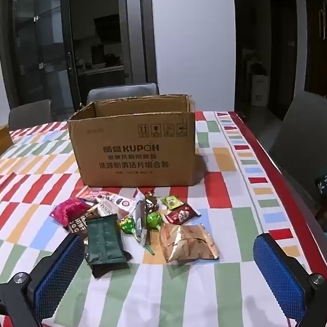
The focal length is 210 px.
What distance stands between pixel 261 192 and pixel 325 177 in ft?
1.107

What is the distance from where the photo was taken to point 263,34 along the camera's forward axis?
2.814 meters

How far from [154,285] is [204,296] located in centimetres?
6.7

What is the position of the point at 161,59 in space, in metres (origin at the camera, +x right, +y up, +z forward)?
(-0.020, 0.779, 1.398)

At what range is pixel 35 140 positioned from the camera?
0.716 meters

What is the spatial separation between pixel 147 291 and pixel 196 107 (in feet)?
4.930

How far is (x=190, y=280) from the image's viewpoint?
235 mm

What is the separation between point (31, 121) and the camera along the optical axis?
939 mm

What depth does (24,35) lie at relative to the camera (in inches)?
54.42

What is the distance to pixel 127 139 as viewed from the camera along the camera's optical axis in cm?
35.4

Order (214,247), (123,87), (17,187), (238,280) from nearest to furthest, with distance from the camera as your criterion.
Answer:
(238,280)
(214,247)
(17,187)
(123,87)

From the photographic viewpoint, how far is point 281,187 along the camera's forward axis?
375mm

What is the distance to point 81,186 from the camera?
429 millimetres

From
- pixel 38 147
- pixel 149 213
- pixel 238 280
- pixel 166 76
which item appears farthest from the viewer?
pixel 166 76

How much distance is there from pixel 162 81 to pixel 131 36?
1.702 feet

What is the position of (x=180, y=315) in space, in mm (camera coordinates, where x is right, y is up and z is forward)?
(19, -178, 193)

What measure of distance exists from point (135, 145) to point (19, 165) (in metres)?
0.453

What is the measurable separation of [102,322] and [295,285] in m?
0.230

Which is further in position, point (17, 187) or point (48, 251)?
point (17, 187)

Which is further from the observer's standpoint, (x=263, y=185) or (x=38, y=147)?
(x=38, y=147)

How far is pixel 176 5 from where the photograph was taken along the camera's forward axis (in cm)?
116.0

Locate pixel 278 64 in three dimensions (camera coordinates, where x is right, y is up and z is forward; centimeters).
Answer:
(186.9, 165.7, 270.9)

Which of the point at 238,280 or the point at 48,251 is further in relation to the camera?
the point at 48,251
